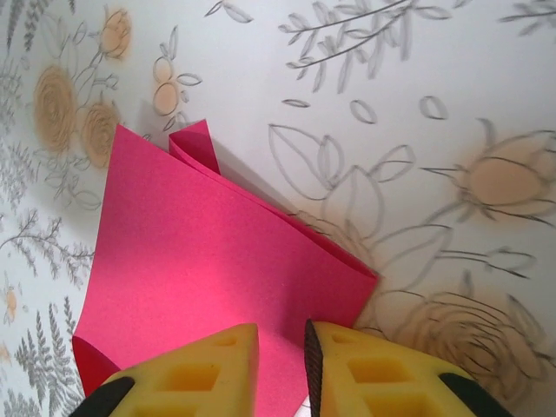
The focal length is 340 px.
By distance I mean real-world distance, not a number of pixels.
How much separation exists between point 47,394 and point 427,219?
9.06 inches

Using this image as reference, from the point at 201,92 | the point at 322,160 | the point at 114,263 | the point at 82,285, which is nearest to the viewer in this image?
the point at 322,160

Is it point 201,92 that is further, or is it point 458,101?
point 201,92

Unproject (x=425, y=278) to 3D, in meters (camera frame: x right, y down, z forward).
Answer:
(0.033, 0.016, 0.077)

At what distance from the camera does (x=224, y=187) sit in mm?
102

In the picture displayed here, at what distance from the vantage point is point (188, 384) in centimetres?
7.0

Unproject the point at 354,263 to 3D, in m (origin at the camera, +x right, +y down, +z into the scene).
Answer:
(0.019, 0.014, 0.086)

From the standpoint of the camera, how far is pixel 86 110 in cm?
14.5

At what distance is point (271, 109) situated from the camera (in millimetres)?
95

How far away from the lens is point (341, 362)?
0.067 m

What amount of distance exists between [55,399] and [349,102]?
223 mm

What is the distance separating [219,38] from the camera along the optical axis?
0.336 feet

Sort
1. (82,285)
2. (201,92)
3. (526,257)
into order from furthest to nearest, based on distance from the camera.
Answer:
1. (82,285)
2. (201,92)
3. (526,257)

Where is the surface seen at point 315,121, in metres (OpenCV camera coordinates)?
(0.009, -0.023, 0.088)

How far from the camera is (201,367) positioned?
0.070 m

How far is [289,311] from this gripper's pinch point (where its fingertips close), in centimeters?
0.7

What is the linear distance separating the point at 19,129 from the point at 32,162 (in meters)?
0.022

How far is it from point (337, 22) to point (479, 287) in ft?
0.228

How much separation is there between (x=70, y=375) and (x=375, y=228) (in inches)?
7.19

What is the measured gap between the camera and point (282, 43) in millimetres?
91

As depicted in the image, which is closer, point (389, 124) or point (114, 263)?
point (389, 124)

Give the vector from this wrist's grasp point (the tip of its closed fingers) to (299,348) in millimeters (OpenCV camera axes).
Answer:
(4, 4, 3)

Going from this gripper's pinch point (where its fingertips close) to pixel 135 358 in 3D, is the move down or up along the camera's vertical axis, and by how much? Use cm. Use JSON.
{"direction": "down", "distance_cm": 2.6}

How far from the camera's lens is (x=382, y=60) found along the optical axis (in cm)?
7.8

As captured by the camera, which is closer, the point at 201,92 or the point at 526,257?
the point at 526,257

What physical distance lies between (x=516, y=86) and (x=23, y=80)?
21.3 cm

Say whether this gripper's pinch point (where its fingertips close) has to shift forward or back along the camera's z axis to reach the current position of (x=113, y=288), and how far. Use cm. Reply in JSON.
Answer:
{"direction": "forward", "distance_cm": 4.4}
